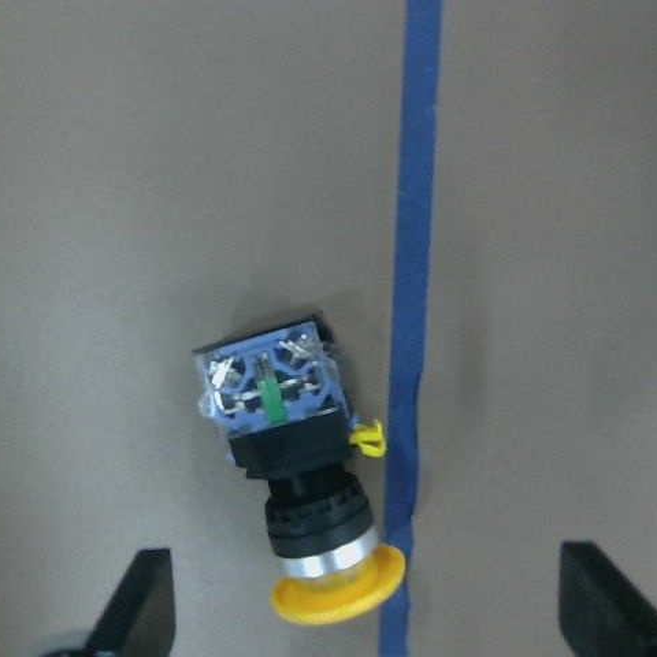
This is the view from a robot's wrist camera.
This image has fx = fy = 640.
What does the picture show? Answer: A push-button switch with a yellow ring, a black body and a blue contact block lies on a plain grey-brown surface beside a strip of blue tape, with dark gripper fingers at the lower edges.
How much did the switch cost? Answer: I can't tell its price from the photo.
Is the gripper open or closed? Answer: The gripper is open, with its two dark fingers spread apart.
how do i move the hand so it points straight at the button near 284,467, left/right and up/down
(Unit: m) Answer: Left: 0.020 m, up: 0.023 m.
